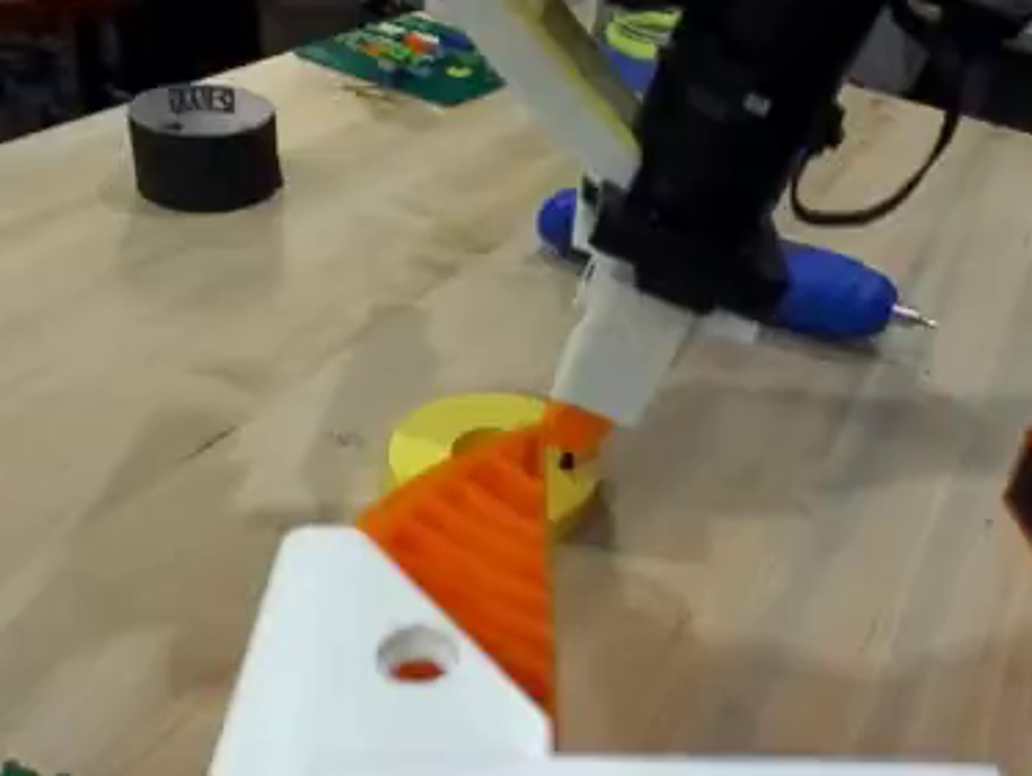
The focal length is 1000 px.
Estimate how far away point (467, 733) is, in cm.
12.4
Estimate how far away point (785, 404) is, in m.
0.509
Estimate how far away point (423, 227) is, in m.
0.618
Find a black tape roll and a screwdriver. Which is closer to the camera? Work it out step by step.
Black tape roll: at (202, 125), depth ≈ 59.2 cm
Screwdriver: at (840, 305), depth ≈ 53.5 cm
Compare the depths: 53.5 < 59.2
Closer to the camera: screwdriver
